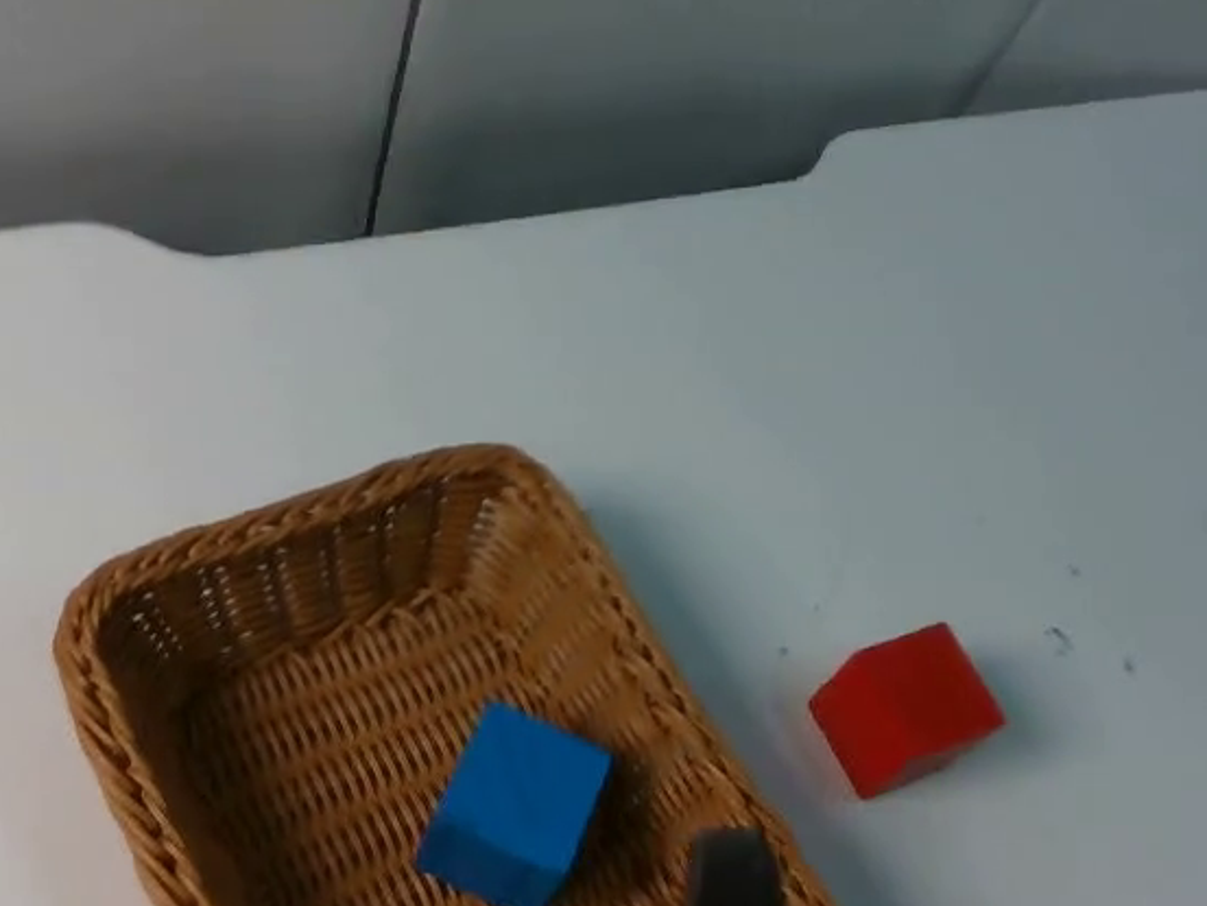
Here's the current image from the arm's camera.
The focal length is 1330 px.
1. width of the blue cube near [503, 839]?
roughly 4.9 cm
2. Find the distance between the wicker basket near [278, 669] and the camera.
Estimated at 52.2 cm.
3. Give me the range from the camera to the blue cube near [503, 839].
Its depth is about 45.3 cm.
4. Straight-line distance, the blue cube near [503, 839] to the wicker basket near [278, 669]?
Around 12.6 cm.
